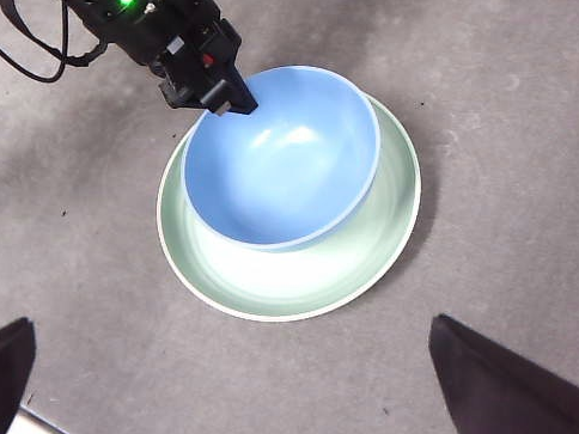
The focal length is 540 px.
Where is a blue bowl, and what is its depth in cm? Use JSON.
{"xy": [274, 176], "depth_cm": 42.0}
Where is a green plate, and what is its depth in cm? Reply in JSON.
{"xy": [250, 283], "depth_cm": 40.3}
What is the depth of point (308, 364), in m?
0.37
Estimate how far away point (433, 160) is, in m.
0.40
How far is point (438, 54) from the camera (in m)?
0.44
